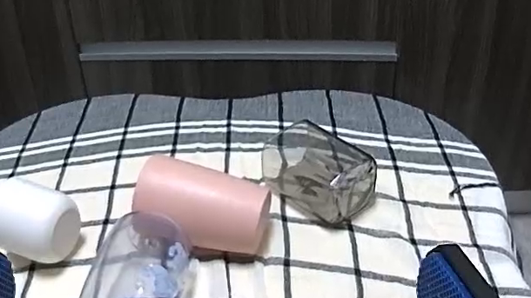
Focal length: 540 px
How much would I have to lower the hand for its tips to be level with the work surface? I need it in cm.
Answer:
24.1 cm
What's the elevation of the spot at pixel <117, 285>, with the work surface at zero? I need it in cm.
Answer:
6.3 cm
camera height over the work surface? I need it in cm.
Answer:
33.7 cm
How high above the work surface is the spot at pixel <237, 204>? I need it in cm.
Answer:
5.4 cm
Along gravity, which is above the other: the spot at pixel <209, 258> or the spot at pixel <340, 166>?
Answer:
The spot at pixel <340, 166>
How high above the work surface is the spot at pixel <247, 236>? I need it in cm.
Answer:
3.1 cm
